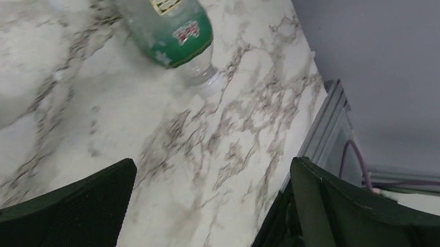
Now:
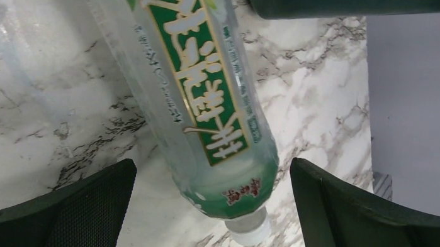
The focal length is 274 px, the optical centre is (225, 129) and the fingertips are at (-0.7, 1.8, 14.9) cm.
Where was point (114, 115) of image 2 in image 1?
[94, 13]
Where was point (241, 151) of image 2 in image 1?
[177, 3]
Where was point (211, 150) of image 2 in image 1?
[158, 4]
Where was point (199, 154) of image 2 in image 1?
[151, 8]
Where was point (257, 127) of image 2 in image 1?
out of view
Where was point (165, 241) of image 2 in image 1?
[154, 109]
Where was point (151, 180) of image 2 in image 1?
[131, 61]
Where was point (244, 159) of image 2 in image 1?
[181, 9]
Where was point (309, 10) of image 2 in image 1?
out of view
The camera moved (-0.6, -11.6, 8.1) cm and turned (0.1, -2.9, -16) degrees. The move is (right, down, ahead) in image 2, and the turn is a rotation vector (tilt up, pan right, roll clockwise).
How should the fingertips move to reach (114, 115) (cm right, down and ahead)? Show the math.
In image 1: (94, 13)
Lens distortion: small
Corrected for the turn = (94, 13) rotated by (-0.1, 2.9, 16) degrees = (146, -13)
Shift in y = -13 − 115 = -128 px
Pixels from centre = -13 − 129 = -142 px
Depth = (focal length × move down − pixels from centre × move ahead) ÷ shift = (274 × (-11.6) − (-142) × 8.1) ÷ (-128) = (-3178.4 − (-1150.2)) ÷ (-128) = -2028.2 ÷ (-128) = 15.8 cm
Right of the camera = (x − centre x) × depth ÷ focal length = (114 − 225) × 15.8 ÷ 274 = -6.4 cm
Down from the camera = (y − centre y) × depth ÷ focal length = (115 − 129) × 15.8 ÷ 274 = -0.8 cm
From the fingertips = (right, down, depth) − fingertips = (-6.4, -0.8, 15.8) − (-0.7, 1.8, 14.9) = (-5.7, -2.6, 0.9) cm
If I closed now, would that point be between the fingertips? no
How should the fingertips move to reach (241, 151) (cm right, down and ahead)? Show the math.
In image 1: (177, 3)
Lens distortion: small
Corrected for the turn = (177, 3) rotated by (-0.1, 2.9, 16) degrees = (227, -2)
Shift in y = -2 − 151 = -153 px
Pixels from centre = -2 − 129 = -131 px
Depth = (focal length × move down − pixels from centre × move ahead) ÷ shift = (274 × (-11.6) − (-131) × 8.1) ÷ (-153) = (-3178.4 − (-1061.1)) ÷ (-153) = -2117.3 ÷ (-153) = 13.8 cm
Right of the camera = (x − centre x) × depth ÷ focal length = (241 − 225) × 13.8 ÷ 274 = 0.8 cm
Down from the camera = (y − centre y) × depth ÷ focal length = (151 − 129) × 13.8 ÷ 274 = 1.1 cm
From the fingertips = (right, down, depth) − fingertips = (0.8, 1.1, 13.8) − (-0.7, 1.8, 14.9) = (1.5, -0.7, -1.1) cm
If I closed now, would that point be between the fingertips? maybe
